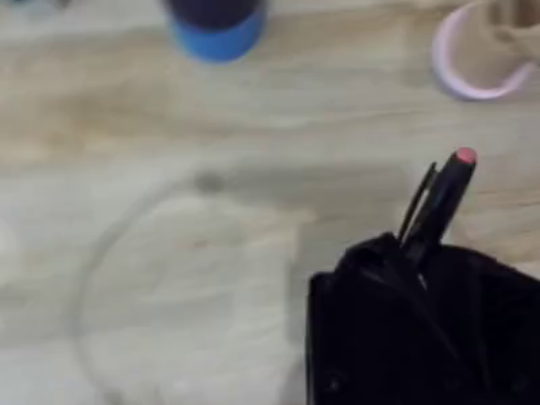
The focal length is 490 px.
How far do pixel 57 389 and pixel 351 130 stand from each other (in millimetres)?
306

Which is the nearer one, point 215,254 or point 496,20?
point 496,20

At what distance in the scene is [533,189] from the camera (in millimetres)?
399

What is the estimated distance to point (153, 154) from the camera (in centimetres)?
39.9

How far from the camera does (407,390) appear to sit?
11.8cm

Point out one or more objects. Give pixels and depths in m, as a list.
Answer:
- pen (444, 191): 0.171 m

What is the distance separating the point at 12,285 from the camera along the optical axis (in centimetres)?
38.8

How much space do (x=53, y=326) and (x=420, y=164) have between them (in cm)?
31.7

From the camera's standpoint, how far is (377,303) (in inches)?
5.89

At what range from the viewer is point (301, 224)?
39.5 centimetres

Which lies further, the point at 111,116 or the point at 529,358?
the point at 111,116

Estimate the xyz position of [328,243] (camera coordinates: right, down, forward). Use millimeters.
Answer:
(48, 33, 393)

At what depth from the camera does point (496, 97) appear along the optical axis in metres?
0.405

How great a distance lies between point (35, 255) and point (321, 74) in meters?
0.268

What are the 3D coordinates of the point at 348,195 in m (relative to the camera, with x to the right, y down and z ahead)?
(0.065, -0.006, 0.397)

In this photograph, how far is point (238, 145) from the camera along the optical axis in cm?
40.0

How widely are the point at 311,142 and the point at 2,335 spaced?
28.1 centimetres

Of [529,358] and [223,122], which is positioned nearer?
[529,358]
